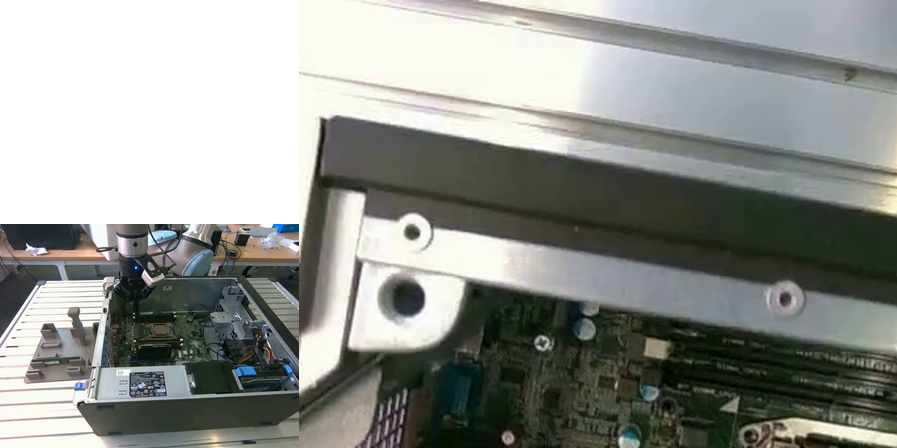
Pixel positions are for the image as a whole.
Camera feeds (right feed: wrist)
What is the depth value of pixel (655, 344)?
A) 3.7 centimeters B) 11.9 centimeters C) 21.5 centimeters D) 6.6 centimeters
C
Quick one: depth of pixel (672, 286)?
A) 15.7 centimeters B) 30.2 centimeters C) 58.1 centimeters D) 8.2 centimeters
D
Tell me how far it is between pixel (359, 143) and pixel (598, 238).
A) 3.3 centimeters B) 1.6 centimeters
A
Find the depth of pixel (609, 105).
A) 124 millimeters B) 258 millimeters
B
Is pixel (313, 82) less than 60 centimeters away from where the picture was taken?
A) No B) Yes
B
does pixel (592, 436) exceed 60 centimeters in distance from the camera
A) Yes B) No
B
